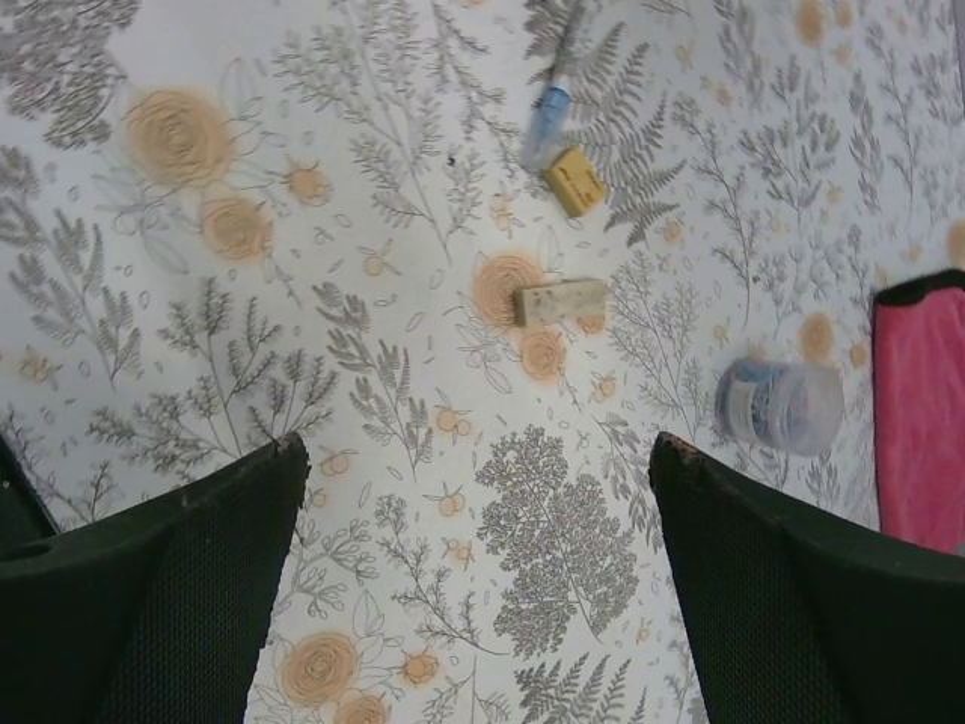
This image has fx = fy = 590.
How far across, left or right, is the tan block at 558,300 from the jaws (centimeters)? 4.2 centimeters to the right
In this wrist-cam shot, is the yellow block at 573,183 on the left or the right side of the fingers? right
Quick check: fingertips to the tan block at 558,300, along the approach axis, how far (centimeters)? roughly 15.7 centimeters
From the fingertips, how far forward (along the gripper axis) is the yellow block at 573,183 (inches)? roughly 8.0 inches
